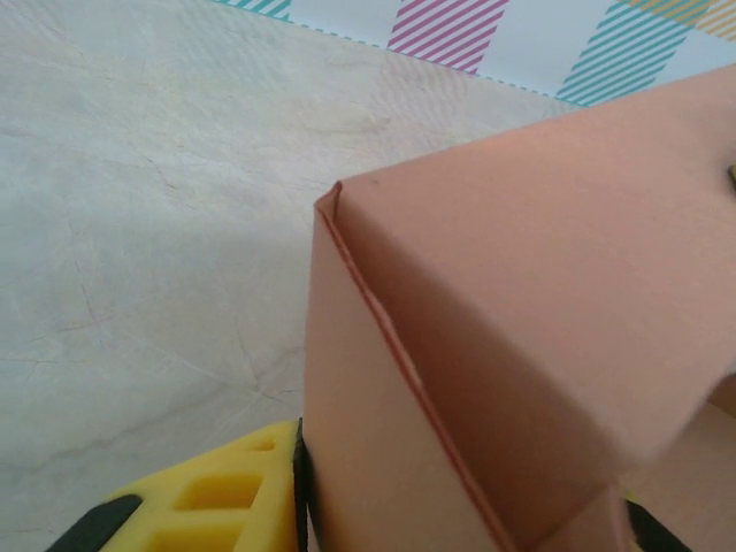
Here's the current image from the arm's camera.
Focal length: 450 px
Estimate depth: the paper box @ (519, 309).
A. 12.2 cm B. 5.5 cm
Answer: B
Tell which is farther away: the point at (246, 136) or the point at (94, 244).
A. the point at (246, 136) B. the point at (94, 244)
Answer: A
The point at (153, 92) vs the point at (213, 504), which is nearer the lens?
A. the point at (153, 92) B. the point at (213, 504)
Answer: B
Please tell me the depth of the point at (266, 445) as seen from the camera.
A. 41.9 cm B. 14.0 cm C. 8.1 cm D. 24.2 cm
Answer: C
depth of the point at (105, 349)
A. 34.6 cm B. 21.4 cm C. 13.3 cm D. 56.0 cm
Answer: C
